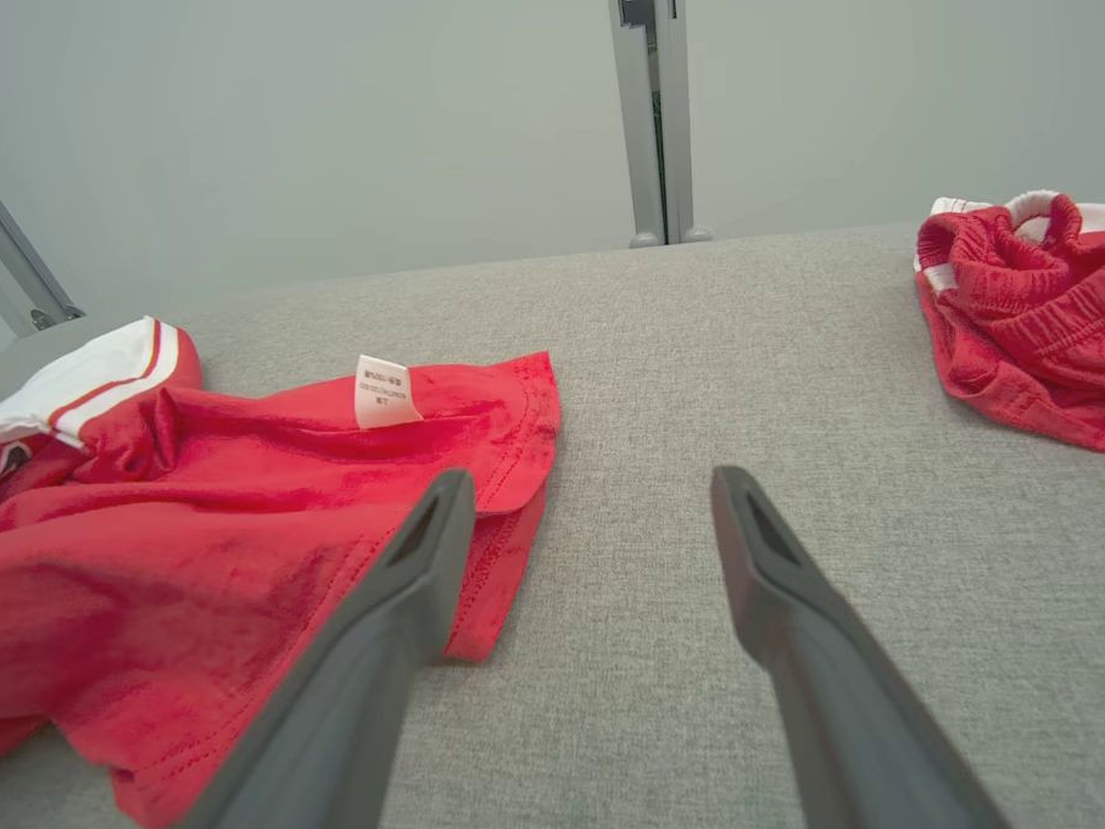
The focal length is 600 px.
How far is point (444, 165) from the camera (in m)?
0.771
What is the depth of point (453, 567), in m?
0.093
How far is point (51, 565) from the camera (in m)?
0.157
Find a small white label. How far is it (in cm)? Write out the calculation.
Position in the image: (383, 388)
Edges: (379, 359), (390, 424)
Apparent size = sqrt((390 - 379)**2 + (424 - 359)**2) = 66 px
Physical size ~ 2.7 cm
Depth = focal length * physical size / apparent size = 600 * 2.7 / 66 = 24.5 cm
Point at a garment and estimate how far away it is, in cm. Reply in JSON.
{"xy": [90, 583], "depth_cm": 16.2}
